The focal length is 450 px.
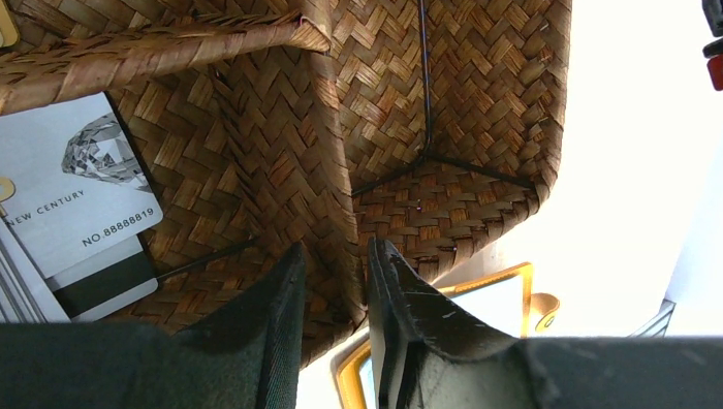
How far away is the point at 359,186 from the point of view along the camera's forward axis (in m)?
0.230

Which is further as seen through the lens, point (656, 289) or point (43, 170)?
point (656, 289)

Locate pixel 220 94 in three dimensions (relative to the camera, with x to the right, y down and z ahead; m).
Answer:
(-0.054, -0.042, 0.166)

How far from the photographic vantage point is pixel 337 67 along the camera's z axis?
0.199m

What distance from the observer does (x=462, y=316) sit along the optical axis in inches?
3.69

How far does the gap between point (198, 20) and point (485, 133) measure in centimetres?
13.6

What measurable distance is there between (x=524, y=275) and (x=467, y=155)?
12.7 centimetres

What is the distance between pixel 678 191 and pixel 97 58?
69.0 centimetres

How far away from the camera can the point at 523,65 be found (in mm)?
184

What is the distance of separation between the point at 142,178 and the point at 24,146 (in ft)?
0.117

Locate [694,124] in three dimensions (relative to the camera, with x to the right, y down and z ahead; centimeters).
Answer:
(40.4, -9.7, 55.2)

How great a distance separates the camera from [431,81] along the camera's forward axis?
0.232m

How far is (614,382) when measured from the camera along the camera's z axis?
0.034 meters

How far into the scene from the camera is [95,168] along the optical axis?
0.468 feet

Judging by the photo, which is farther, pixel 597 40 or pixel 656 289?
pixel 656 289

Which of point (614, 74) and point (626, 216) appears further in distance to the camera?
point (626, 216)

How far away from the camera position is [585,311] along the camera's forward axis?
0.513 metres

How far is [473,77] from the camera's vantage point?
208 millimetres

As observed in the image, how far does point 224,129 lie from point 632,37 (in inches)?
14.29

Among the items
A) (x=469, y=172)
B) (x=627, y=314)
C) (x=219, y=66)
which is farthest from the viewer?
(x=627, y=314)

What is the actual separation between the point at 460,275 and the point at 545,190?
13.6cm

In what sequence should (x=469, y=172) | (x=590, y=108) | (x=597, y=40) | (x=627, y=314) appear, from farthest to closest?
(x=627, y=314), (x=590, y=108), (x=597, y=40), (x=469, y=172)

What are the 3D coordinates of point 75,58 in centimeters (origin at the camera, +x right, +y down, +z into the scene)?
(-6.6, -3.4, 9.9)
